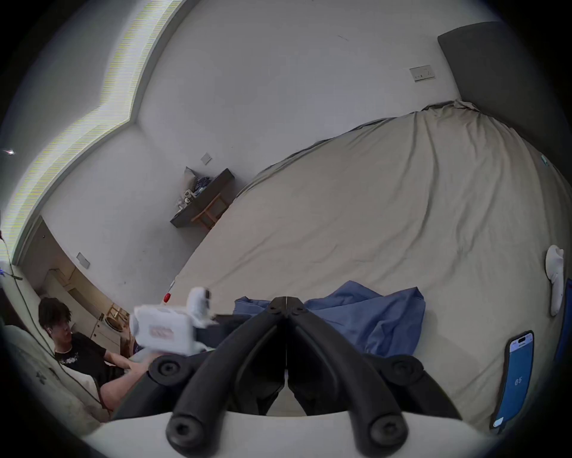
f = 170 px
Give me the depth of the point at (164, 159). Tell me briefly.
The distance between the lens and the point at (164, 159) is 194.3 cm.
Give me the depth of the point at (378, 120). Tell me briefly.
The distance between the lens and the point at (378, 120) is 91.6 cm.
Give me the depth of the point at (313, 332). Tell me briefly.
The distance between the lens and the point at (313, 332) is 6.8 cm.
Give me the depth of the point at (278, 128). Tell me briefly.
The distance between the lens and the point at (278, 128) is 126.4 cm.
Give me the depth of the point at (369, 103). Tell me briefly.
The distance between the lens and the point at (369, 103) is 86.8 cm.
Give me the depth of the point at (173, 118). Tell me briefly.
The distance between the lens and the point at (173, 118) is 141.0 cm.
